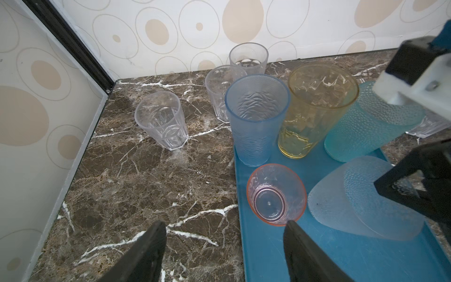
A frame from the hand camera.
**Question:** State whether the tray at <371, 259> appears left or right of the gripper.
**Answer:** right

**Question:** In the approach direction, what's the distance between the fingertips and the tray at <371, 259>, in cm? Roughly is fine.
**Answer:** 7 centimetres

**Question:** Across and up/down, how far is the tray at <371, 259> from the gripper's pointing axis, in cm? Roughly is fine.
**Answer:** 21 centimetres to the right, 15 centimetres down

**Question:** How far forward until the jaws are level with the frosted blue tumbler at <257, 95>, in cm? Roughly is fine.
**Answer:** 18 centimetres

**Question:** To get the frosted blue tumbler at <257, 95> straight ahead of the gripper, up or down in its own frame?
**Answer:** up

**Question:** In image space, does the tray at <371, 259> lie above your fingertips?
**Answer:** no

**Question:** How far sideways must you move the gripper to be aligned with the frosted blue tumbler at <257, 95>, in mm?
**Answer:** 53 millimetres to the right

